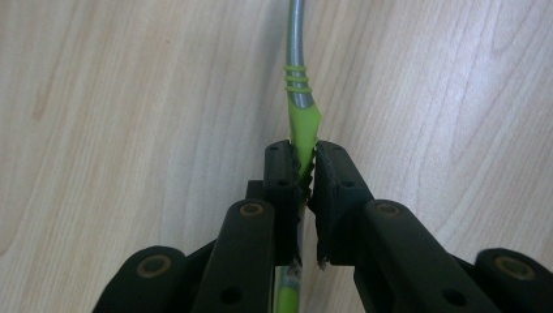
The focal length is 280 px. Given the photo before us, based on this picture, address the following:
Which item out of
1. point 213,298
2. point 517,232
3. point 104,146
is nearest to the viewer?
point 213,298

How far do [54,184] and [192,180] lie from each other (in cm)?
9.0

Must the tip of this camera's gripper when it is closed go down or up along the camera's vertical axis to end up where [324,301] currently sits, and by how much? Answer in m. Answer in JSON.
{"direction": "down", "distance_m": 0.065}

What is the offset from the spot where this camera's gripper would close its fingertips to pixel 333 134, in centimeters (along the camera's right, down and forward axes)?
(1.8, -1.8, 2.4)

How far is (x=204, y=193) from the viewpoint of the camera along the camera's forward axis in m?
0.151

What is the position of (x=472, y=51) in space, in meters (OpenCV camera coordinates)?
(0.087, -0.047, 0.125)

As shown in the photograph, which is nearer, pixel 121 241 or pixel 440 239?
pixel 440 239

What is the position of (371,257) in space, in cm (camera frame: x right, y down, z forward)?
(2.4, 2.5, 7.1)

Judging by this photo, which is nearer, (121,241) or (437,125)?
(437,125)

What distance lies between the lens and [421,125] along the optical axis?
130mm

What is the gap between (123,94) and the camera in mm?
158

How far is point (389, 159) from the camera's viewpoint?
133 mm

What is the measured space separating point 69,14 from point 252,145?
132mm

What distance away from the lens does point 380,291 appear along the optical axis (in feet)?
0.216

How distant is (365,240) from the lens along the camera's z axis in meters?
0.071

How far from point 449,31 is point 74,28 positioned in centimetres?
19.7

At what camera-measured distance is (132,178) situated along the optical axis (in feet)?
0.521

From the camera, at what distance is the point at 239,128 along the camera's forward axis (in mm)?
146

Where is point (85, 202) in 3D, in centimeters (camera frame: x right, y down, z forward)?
(-11.2, 2.7, 16.5)

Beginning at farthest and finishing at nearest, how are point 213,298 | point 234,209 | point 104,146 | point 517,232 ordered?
point 104,146
point 517,232
point 234,209
point 213,298

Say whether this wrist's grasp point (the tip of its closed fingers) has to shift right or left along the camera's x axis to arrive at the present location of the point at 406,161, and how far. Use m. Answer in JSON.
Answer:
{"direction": "right", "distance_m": 0.051}

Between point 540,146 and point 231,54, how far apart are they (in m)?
0.148

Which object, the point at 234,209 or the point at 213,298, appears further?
the point at 234,209

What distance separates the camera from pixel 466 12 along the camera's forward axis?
12.5cm

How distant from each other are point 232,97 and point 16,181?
149 mm

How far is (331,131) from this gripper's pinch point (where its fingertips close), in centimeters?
3.6

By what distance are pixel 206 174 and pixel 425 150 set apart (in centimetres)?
10.9
